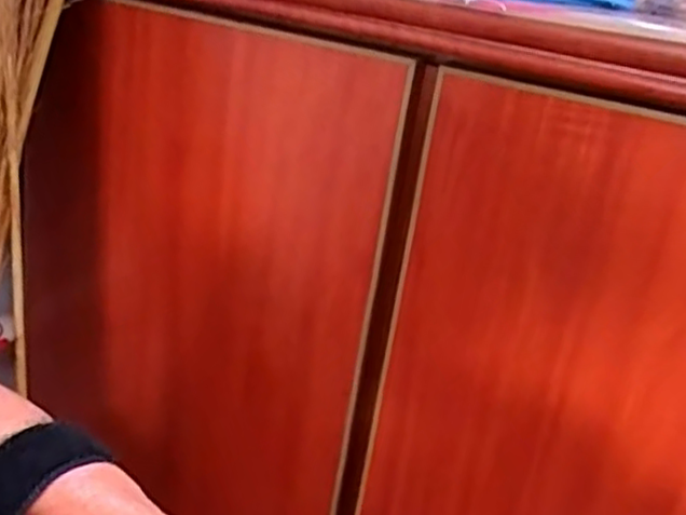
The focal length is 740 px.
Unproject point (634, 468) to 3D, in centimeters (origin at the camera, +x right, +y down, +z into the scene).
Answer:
(19.5, 14.0, 51.7)

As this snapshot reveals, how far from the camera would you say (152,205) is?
2.135 ft

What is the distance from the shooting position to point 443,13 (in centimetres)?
45.3

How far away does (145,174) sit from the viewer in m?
0.65

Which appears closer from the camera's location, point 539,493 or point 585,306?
point 585,306

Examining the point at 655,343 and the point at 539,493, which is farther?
the point at 539,493

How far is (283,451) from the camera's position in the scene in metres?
0.69

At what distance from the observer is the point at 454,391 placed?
57.4 cm

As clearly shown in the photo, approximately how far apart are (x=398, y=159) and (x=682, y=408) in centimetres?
24.7

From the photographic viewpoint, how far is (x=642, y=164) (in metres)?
0.45

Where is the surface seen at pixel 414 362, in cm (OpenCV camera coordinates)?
(5.5, 7.9, 57.8)

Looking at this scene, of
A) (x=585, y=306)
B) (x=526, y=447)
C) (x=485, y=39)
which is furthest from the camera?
(x=526, y=447)

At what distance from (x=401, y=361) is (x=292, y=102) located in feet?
0.70

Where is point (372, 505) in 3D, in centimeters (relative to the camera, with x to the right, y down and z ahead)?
(2.4, 20.3, 63.0)

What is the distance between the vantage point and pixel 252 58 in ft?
1.81

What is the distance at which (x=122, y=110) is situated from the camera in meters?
0.64

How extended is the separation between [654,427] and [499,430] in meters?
0.11

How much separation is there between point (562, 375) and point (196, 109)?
351 mm

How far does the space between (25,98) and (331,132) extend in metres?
0.24

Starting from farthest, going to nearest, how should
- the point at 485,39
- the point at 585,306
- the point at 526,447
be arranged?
the point at 526,447 → the point at 585,306 → the point at 485,39

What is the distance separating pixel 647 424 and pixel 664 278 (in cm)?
10.3

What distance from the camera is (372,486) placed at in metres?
0.63

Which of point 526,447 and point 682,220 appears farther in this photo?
point 526,447
